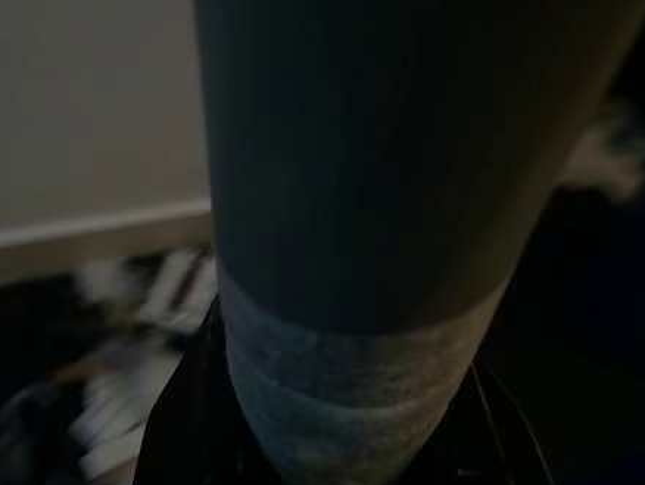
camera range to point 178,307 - 76.7 cm.
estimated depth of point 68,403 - 68.8 cm.
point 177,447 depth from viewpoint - 6.4 cm.
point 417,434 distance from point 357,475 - 0.8 cm.
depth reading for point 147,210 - 76.6 cm.
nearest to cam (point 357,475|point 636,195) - Point 357,475.
